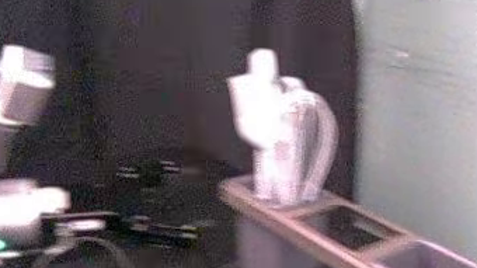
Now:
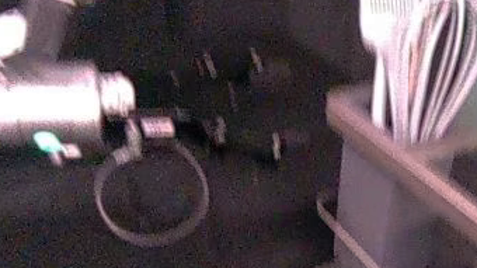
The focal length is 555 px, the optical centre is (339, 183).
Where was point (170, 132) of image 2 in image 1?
[99, 229]
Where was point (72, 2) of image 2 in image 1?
[17, 129]
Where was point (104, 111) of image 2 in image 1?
[41, 216]
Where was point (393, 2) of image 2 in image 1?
[266, 109]
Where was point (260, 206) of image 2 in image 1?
out of view
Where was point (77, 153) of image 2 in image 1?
[14, 253]
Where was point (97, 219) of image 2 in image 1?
out of view
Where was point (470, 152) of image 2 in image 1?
[329, 210]
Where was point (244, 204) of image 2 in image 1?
out of view
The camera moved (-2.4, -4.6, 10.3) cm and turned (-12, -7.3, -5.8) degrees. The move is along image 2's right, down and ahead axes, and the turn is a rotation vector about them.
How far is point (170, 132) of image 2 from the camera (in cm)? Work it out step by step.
Match in image 1: (99, 229)
Lens distortion: small
With the camera's turn undone = (99, 229) rotated by (12, 7.3, 5.8) degrees = (180, 93)
Disparity in y = 93 − 132 = -39 px
Pixels from centre = 93 − 183 = -90 px
Depth = (focal length × move down − pixels from centre × move ahead) ÷ disparity = (555 × (-4.6) − (-90) × 10.3) ÷ (-39) = (-2553 − (-927)) ÷ (-39) = -1626 ÷ (-39) = 41.7 cm
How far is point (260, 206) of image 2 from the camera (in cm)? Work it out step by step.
Match in image 1: out of view, so can't triangulate
Depth ≈ 50.6 cm
